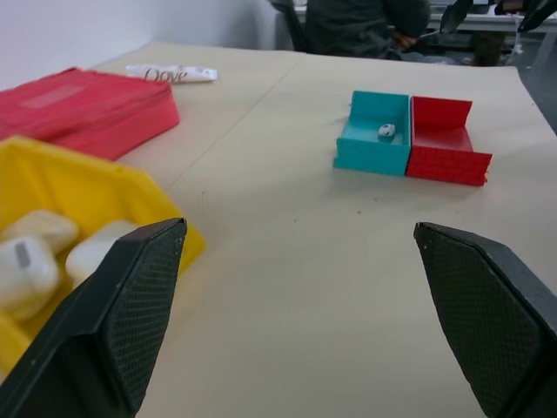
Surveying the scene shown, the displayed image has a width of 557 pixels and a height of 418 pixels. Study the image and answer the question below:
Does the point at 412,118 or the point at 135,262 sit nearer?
the point at 135,262

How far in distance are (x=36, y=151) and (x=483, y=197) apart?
43.0 centimetres

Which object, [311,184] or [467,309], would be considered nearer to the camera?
[467,309]

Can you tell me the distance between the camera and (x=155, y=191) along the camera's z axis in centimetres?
25.1

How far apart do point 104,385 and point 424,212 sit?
0.34 m

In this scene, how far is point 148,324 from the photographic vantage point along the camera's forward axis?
2.86 inches

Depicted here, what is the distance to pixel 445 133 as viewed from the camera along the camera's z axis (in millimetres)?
448

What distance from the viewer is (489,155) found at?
0.35 m

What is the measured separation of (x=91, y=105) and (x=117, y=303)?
17.78 inches

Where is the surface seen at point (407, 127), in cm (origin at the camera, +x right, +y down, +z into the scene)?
(16.2, -10.4, 42.5)

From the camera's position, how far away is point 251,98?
611mm

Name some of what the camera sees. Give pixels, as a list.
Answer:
- person (357,21)

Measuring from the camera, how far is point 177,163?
0.45 meters

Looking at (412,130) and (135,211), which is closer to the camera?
(135,211)

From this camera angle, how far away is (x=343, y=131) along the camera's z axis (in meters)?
0.48

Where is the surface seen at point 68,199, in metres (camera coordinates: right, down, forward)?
(-0.182, -0.011, 0.303)

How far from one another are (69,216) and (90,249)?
86mm

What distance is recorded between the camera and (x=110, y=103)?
0.44 metres
